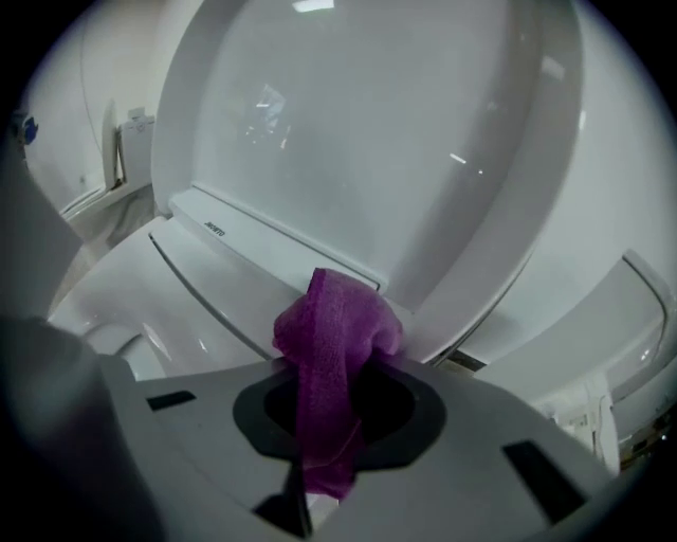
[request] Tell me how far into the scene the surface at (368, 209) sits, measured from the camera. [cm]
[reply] 11.6 cm
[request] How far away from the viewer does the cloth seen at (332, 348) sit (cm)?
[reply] 5.8 cm
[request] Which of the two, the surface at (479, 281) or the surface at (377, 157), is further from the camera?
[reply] The surface at (377, 157)
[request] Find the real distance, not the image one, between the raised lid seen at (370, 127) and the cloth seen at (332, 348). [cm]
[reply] 13.5 cm
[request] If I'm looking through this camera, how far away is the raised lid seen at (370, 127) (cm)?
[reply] 8.9 cm
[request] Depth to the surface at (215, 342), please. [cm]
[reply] 10.3 cm
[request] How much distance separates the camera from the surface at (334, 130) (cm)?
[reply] 9.8 cm
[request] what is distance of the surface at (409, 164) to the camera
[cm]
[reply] 9.2 cm
